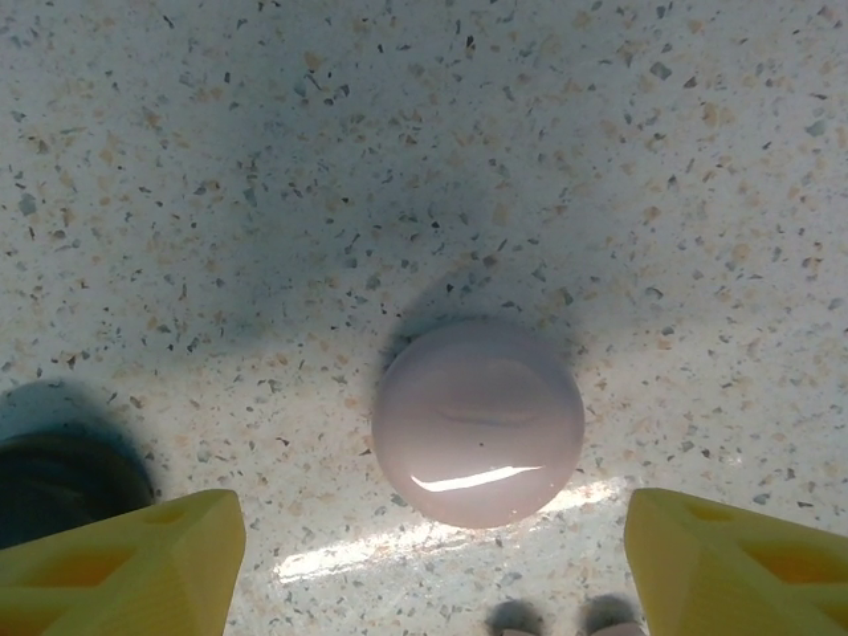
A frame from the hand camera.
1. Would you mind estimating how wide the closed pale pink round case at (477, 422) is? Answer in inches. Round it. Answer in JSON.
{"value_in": 2}
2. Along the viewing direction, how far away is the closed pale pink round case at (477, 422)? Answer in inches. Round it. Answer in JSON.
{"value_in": 4}
